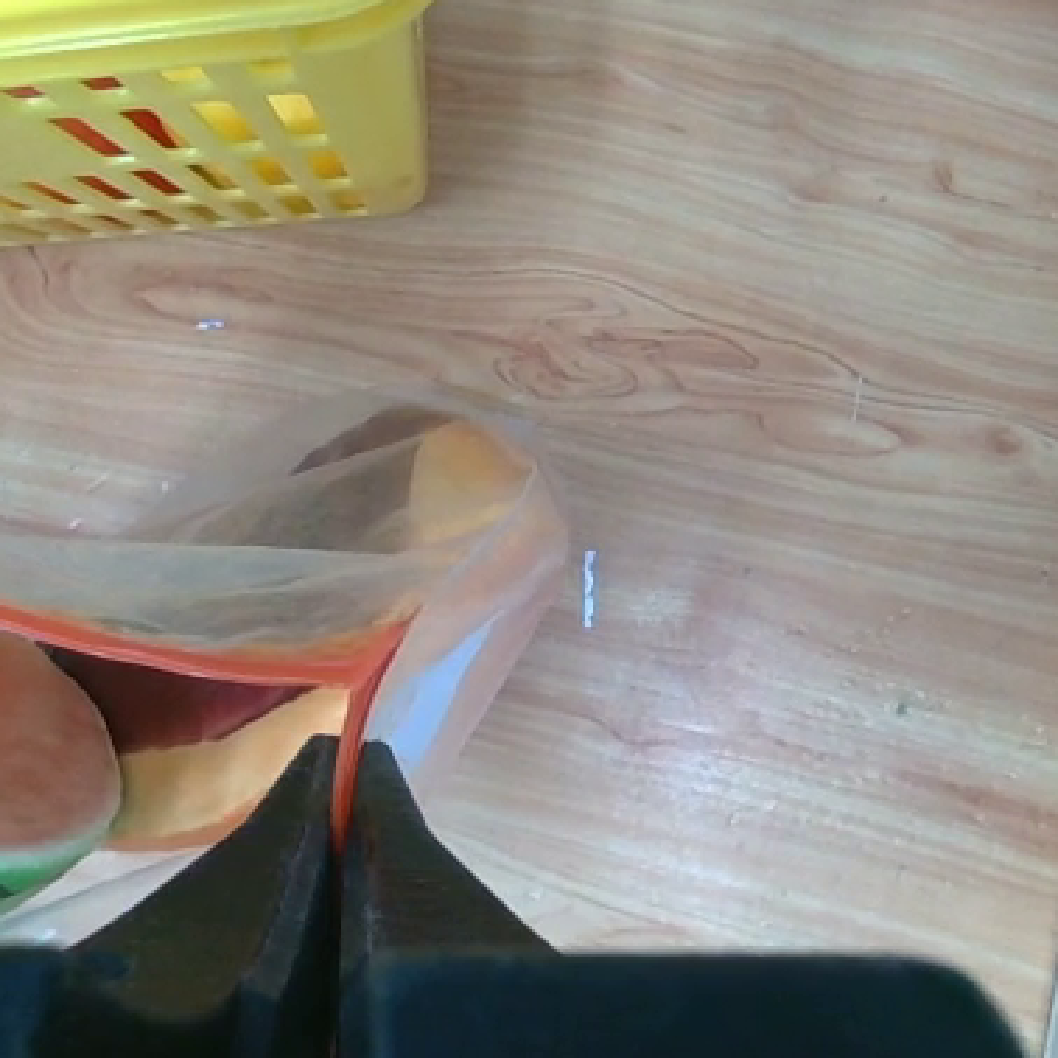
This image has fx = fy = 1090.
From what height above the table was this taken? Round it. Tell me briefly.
The camera is 37 centimeters above the table.
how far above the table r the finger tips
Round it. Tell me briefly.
To bring its tips level with the table, the hand must descend 22 centimeters.
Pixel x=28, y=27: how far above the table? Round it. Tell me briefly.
Pixel x=28, y=27 is 24 centimeters above the table.
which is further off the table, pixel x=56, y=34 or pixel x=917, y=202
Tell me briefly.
Of pixel x=56, y=34 and pixel x=917, y=202, pixel x=56, y=34 is higher.
